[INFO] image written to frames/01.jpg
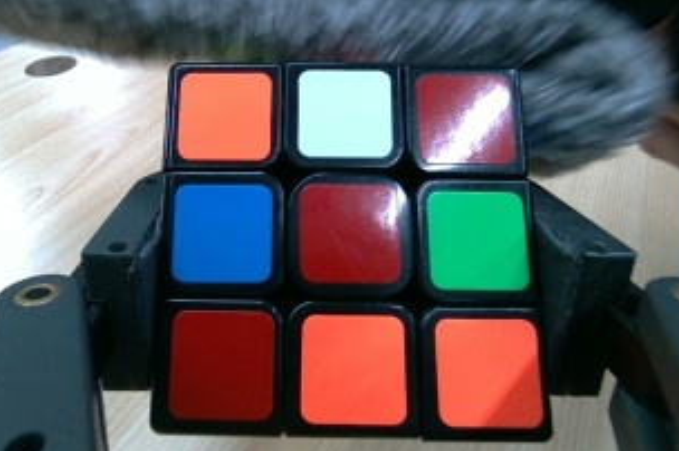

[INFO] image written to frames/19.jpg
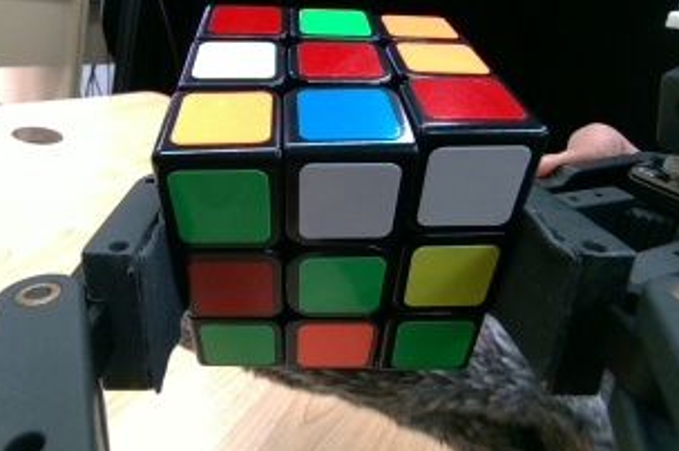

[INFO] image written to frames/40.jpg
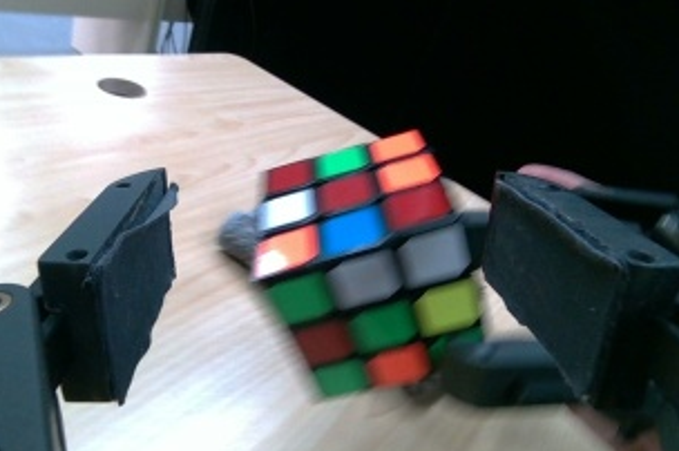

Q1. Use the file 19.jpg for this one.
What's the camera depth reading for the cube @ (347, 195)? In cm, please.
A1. I'd estimate 7.6 centimetres.

